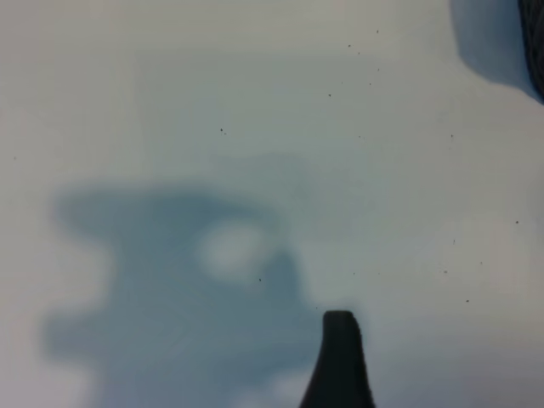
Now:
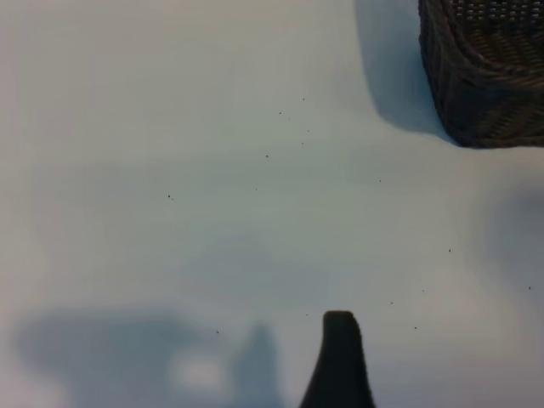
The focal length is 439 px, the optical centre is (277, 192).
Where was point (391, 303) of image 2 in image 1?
[427, 294]
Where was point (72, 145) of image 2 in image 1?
[111, 84]
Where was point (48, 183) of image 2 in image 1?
[85, 122]
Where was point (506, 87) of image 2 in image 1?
out of view
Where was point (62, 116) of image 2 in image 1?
[103, 49]
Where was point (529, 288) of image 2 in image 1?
out of view
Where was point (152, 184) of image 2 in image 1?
[191, 137]
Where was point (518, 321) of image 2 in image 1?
out of view
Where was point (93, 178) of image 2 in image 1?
[131, 122]
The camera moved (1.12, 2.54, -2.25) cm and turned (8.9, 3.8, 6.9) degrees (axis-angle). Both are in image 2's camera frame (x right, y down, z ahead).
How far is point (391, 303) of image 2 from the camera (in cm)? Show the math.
Same point in image 1: (427, 294)
Lens distortion: small
Corrected for the turn = (427, 294) rotated by (-8.9, -3.8, -6.9) degrees = (417, 348)
Shift in y = 348 - 303 = 45 px
Pixels from centre = 348 - 192 = 156 px
Depth = (focal length * move down - pixels from centre * move ahead) / shift = (439 * 2.54 - 156 * (-2.25)) / 45 = (1115.06 - (-351)) / 45 = 1466.06 / 45 = 32.6 cm
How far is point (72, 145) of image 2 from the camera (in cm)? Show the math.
Same point in image 1: (111, 84)
Lens distortion: small
Corrected for the turn = (111, 84) rotated by (-8.9, -3.8, -6.9) degrees = (73, 174)
Shift in y = 174 - 145 = 29 px
Pixels from centre = 174 - 192 = -18 px
Depth = (focal length * move down - pixels from centre * move ahead) / shift = (439 * 2.54 - (-18) * (-2.25)) / 29 = (1115.06 - 40.5) / 29 = 1074.56 / 29 = 37.1 cm
